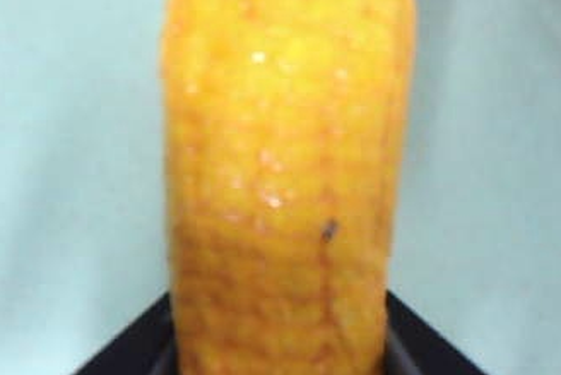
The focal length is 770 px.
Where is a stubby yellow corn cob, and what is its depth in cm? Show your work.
Position in the image: (289, 19)
Edge pixels: (170, 238), (390, 238)
Size in pixels = 390 - 170 = 220 px
Physical size ~ 2.9 cm
Distance from the camera = focal length * physical size / size in pixels = 770 * 2.9 / 220 = 10.2 cm
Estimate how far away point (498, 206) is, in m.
0.16
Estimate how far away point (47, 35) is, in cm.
15.3
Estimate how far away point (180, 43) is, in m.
0.10
